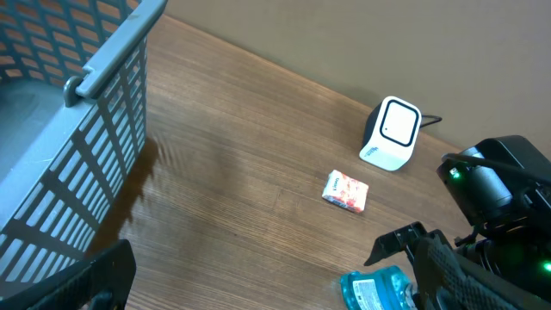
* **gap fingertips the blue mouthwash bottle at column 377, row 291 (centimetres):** 32
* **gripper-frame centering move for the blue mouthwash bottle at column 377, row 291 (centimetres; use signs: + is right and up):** (13, -24)
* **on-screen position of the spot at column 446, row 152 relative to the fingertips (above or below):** above
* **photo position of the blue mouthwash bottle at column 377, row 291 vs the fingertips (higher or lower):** lower
